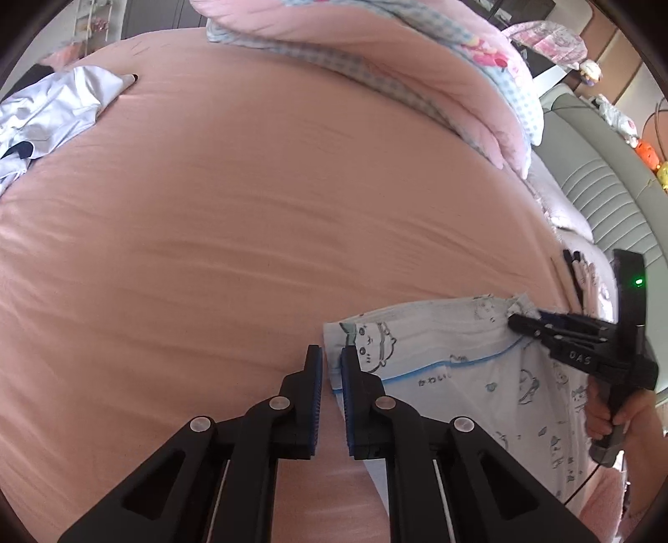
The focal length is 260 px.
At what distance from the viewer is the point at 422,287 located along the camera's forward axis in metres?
0.185

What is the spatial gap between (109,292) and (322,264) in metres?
0.131

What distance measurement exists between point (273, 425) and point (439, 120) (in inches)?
26.29

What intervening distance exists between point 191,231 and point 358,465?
0.532 feet

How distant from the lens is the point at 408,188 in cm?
25.2

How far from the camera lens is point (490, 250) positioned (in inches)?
10.30

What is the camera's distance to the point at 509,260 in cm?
27.5

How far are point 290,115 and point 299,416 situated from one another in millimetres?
296

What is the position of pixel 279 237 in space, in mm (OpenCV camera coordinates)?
(-33, -30, 160)

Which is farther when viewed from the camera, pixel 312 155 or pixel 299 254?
pixel 312 155

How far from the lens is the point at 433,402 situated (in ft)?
0.425

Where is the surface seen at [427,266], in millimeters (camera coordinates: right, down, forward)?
(79, -14, 199)

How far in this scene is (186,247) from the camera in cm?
13.3

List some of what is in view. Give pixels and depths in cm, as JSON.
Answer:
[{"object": "pink bed sheet", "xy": [251, 230], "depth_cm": 15.5}, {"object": "white garment", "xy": [459, 355], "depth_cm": 15.4}]

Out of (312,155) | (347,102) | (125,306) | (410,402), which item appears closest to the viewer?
(125,306)

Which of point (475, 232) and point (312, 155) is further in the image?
point (475, 232)

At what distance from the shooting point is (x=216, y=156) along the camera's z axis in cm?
17.8

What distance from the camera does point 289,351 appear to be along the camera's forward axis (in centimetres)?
12.7
